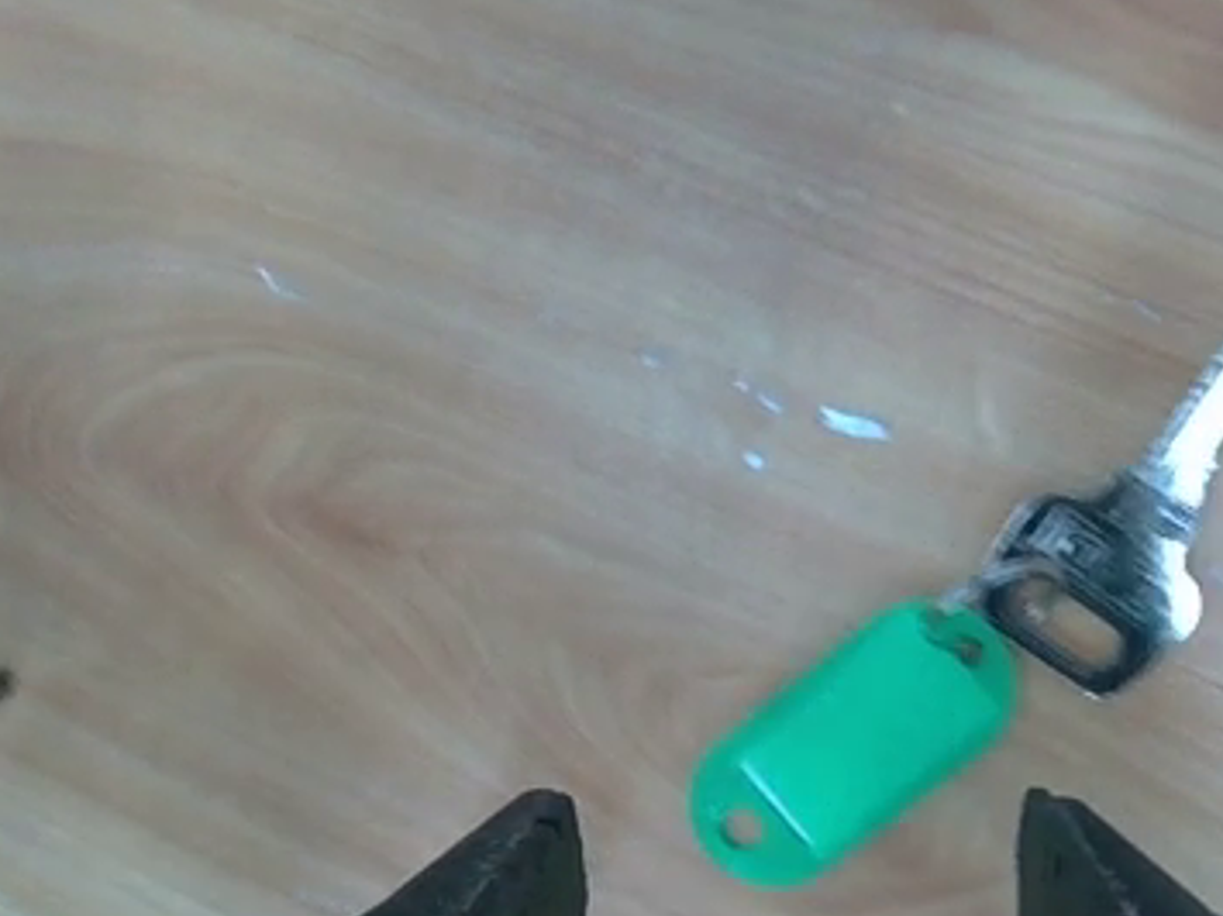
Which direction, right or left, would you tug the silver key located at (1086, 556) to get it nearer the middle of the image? left
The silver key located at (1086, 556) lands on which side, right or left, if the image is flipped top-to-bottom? right
